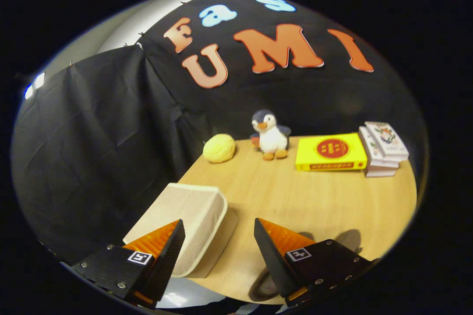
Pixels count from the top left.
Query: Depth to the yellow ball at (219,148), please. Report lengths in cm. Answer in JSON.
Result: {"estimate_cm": 71}
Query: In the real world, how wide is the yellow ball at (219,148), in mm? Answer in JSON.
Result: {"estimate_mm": 168}
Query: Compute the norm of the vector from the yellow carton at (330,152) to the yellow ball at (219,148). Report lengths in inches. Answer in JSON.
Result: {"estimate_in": 20}
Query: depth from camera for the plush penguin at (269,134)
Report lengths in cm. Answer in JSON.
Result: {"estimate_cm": 58}
